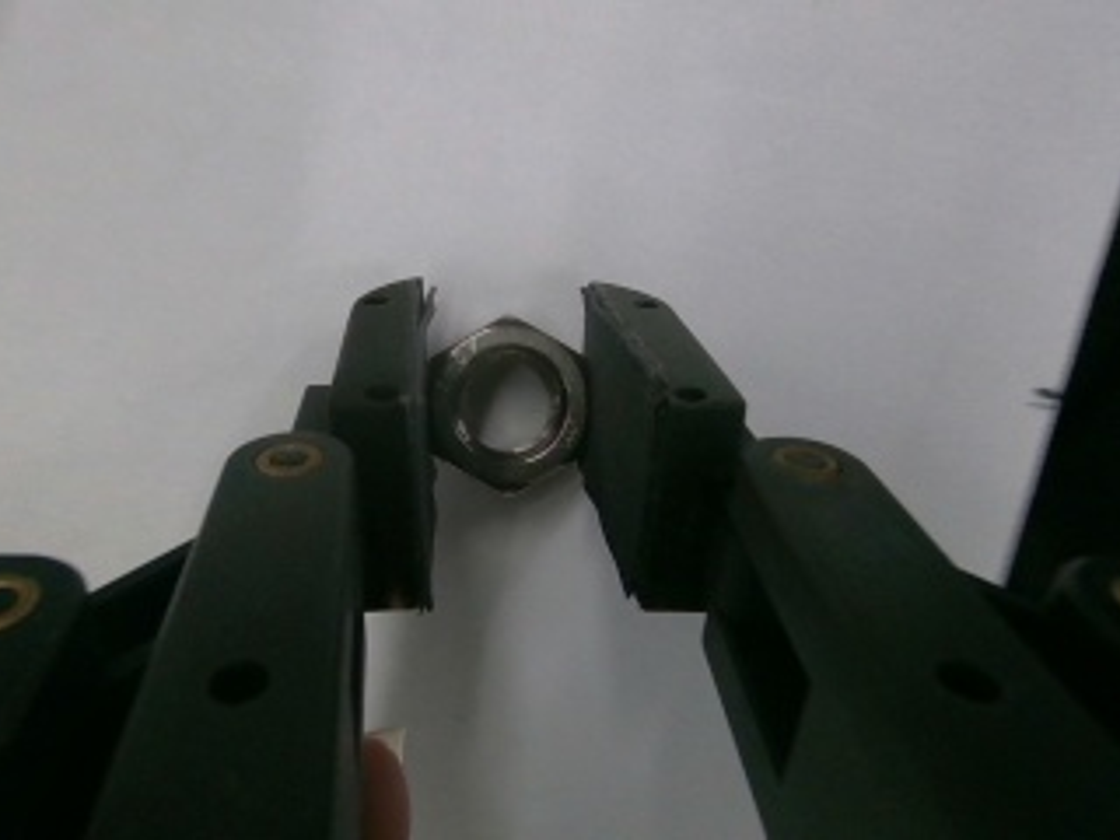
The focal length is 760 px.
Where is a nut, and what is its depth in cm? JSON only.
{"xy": [505, 348], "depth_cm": 10.0}
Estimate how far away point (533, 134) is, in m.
0.112
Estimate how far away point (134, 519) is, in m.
0.113
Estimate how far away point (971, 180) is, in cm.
11.1
